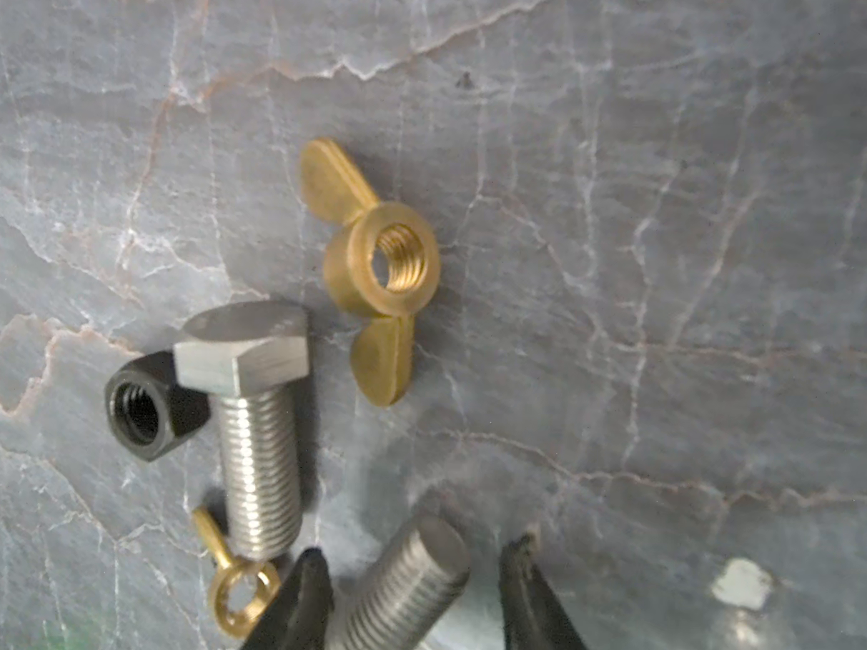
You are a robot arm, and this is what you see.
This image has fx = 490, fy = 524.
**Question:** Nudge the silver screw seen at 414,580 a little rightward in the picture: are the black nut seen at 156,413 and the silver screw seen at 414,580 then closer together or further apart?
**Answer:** further apart

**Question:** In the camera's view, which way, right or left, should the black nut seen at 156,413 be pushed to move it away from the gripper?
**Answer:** left

